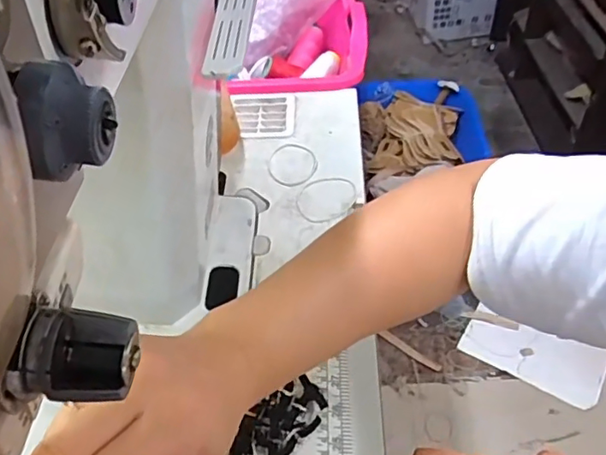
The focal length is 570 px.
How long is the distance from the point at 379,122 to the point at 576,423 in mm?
845

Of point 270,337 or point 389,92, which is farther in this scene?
point 389,92

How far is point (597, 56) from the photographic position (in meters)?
1.243

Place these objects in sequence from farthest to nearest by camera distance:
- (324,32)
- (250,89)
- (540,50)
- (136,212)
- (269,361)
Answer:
1. (540,50)
2. (324,32)
3. (250,89)
4. (136,212)
5. (269,361)

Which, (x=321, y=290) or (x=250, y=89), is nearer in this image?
(x=321, y=290)

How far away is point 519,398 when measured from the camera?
1.185 meters

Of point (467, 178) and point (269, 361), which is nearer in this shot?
point (269, 361)

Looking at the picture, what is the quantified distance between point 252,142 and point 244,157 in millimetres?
27

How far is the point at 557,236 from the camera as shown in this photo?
0.294 meters

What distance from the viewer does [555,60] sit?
1519 millimetres

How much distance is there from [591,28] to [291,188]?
3.038 feet

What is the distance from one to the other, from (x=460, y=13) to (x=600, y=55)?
624 millimetres

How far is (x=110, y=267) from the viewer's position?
0.435 metres

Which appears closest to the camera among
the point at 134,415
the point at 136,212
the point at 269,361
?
the point at 134,415

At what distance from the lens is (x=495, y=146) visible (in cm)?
160.0

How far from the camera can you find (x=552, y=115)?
5.078ft

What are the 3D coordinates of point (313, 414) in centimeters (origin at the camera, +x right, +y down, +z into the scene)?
(0.8, 14.1, 43.0)

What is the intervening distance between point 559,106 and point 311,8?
2.957 feet

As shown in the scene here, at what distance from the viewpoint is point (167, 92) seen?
33.5cm

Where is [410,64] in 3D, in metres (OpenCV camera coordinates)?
(0.347, -0.528, 1.870)

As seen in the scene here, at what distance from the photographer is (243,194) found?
601 millimetres

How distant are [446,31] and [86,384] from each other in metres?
1.876

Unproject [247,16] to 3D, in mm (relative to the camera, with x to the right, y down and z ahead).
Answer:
(-37, -142, 383)
